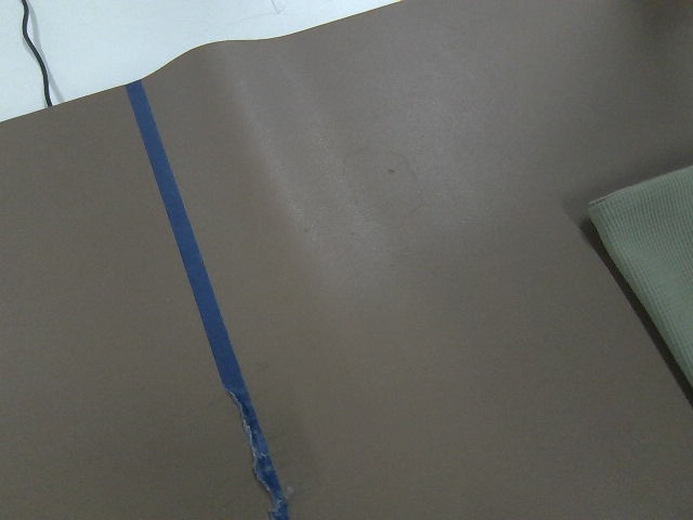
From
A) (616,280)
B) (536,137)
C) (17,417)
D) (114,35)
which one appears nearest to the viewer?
(17,417)

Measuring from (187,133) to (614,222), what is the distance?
0.25m

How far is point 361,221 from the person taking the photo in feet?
0.92

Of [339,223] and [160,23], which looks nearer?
[339,223]

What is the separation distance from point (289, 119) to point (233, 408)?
0.17 metres

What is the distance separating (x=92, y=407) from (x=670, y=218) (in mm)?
323

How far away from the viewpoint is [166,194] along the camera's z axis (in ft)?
0.93

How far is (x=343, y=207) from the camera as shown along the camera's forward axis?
283mm

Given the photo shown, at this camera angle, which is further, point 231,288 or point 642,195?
point 642,195

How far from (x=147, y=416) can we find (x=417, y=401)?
13.0 cm

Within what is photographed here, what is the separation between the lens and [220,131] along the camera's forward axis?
29.8cm

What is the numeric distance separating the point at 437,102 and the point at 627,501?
235mm

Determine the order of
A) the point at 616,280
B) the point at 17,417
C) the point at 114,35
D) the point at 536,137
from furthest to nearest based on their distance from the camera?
the point at 114,35, the point at 536,137, the point at 616,280, the point at 17,417

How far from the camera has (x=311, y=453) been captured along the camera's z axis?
0.774 ft

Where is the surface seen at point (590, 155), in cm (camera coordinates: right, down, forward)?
(14.5, -6.4, 29.9)

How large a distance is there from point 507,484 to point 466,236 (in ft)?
0.41

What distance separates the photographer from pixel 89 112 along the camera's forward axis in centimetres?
30.1

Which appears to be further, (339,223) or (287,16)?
(287,16)

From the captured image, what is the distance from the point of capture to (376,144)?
298 millimetres

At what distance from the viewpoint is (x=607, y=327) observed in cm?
26.1

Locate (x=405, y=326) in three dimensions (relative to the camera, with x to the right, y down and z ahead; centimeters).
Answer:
(3.0, 3.3, 25.9)

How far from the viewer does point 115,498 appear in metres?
0.23

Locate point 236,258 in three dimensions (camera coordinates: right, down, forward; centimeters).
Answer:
(-5.9, -0.2, 27.0)
